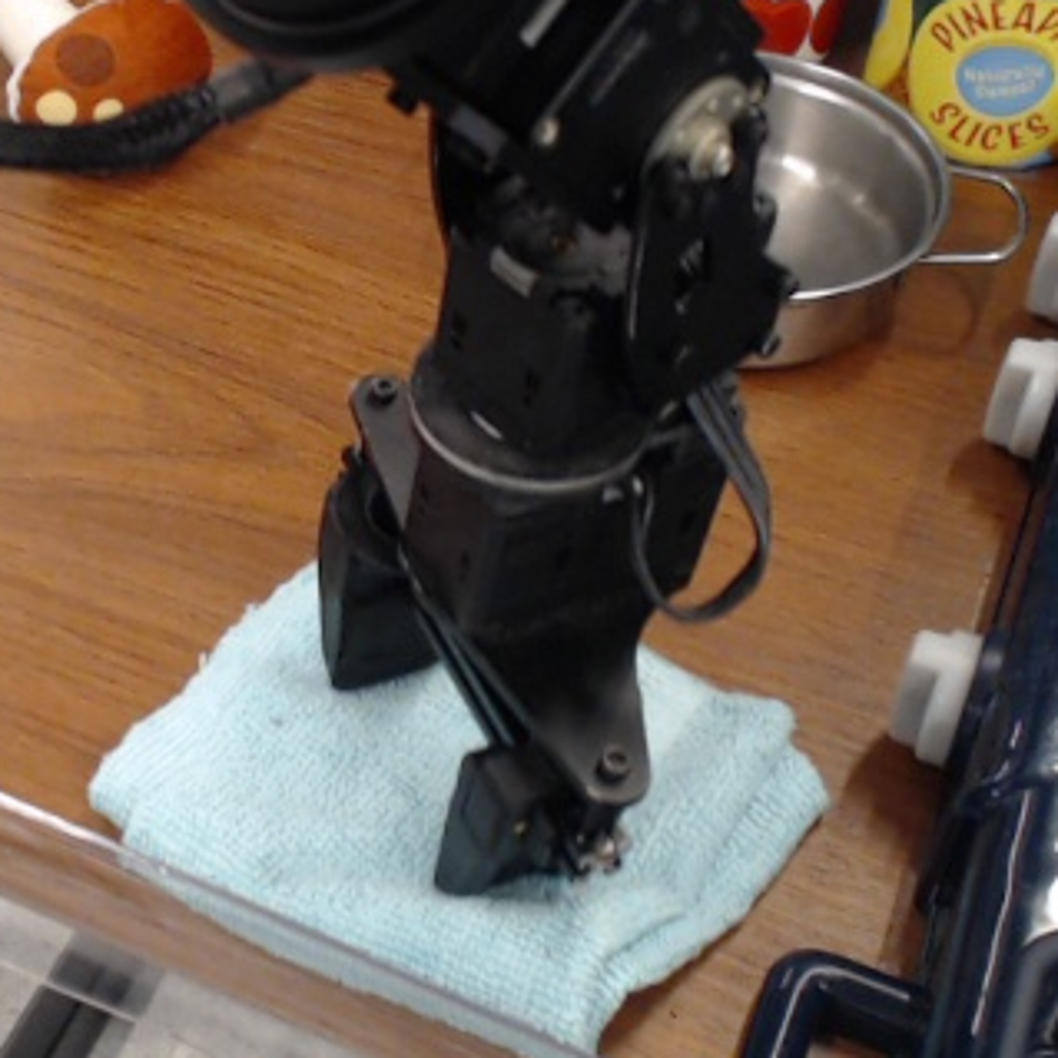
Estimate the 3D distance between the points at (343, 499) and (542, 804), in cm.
7.5
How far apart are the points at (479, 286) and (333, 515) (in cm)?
9.2
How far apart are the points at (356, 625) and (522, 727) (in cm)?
5.6
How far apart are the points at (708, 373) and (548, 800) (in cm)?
8.1
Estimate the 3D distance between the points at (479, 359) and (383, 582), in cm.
9.2
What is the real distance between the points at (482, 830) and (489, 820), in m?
0.005
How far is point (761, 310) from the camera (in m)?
0.314
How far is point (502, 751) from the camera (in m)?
0.355
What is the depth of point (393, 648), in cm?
41.7
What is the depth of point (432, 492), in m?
0.347
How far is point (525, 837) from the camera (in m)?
0.351
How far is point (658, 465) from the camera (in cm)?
33.1
